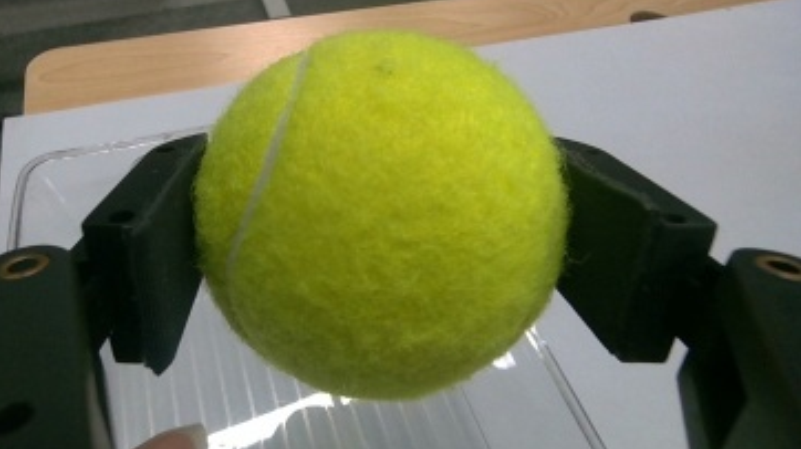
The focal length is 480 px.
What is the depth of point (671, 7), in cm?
48.3
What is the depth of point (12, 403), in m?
0.051
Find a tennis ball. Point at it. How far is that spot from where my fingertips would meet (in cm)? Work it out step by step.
Where the fingertips would meet: pixel (361, 189), depth ≈ 10.8 cm
Tennis ball: pixel (381, 211), depth ≈ 7.6 cm
Forward = object depth − fingertip depth = 7.6 − 10.8 = -3.2 cm
Right of the fingertips ≈ 0.2 cm
Down from the fingertips ≈ 0.5 cm
Total distance = √(forward² + right² + down²) = √((-3.2)² + 0.2² + 0.5²) = 3.2 cm
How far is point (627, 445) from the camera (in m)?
0.208
